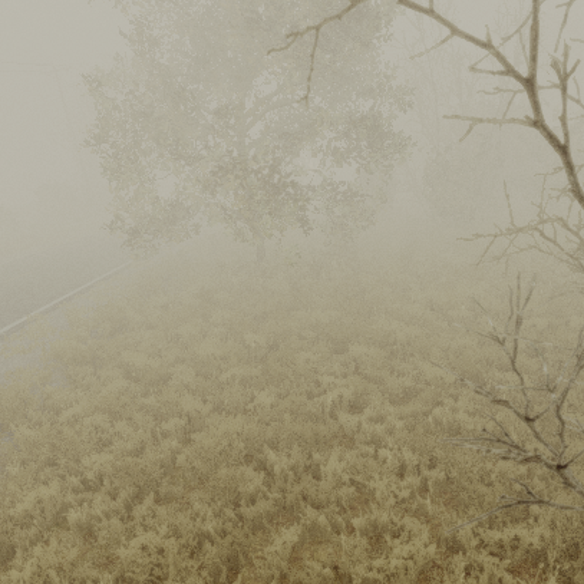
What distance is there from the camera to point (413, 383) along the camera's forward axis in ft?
25.9

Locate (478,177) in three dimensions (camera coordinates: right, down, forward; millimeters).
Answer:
(8740, -5187, 22444)

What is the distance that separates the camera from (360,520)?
16.0 ft

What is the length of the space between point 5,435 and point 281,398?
467 cm

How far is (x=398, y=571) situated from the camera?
3935mm

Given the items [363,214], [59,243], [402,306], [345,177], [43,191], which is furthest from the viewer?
[345,177]

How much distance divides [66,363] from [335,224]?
10457 mm

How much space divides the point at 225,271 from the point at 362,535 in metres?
12.6

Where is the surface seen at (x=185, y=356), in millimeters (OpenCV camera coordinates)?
(-2325, 1464, 9976)

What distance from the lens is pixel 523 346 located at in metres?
8.76

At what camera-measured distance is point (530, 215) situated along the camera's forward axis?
24.8 m

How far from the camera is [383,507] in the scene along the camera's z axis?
5088 mm

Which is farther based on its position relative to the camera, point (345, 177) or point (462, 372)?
point (345, 177)

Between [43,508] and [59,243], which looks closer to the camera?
[43,508]

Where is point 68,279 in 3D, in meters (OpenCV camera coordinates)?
(-8.63, -0.39, 17.98)

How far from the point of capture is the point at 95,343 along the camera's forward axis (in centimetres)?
1079

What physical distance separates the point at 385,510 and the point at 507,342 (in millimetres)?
5565

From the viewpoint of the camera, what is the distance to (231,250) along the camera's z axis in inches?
819

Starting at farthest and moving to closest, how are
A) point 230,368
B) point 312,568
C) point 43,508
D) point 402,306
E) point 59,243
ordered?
point 59,243 > point 402,306 > point 230,368 > point 43,508 > point 312,568

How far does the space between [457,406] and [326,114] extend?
9357mm

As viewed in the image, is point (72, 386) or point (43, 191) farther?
point (43, 191)

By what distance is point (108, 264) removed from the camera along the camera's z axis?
20331 mm
